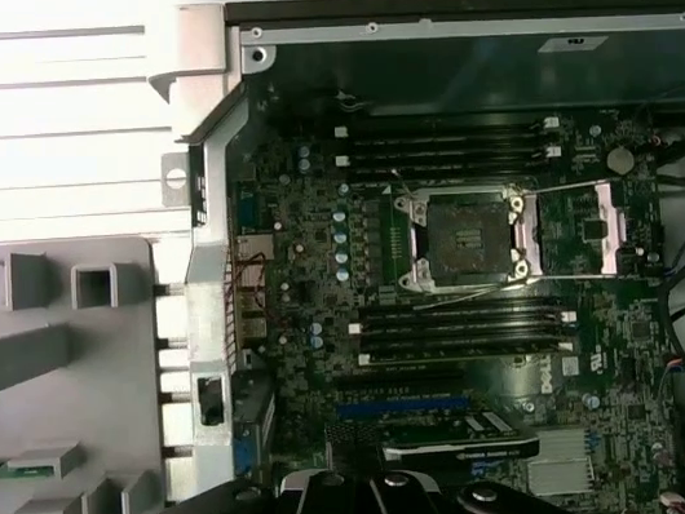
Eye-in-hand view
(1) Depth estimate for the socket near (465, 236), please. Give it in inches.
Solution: 14.5 in or so.
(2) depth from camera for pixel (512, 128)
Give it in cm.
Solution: Roughly 37.1 cm from the viewpoint.
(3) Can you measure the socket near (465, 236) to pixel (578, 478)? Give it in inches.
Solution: 7.3 in or so.
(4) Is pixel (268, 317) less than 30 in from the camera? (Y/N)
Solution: Y
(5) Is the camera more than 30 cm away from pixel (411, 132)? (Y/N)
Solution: Y
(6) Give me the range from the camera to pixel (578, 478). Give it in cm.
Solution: 36.7 cm.
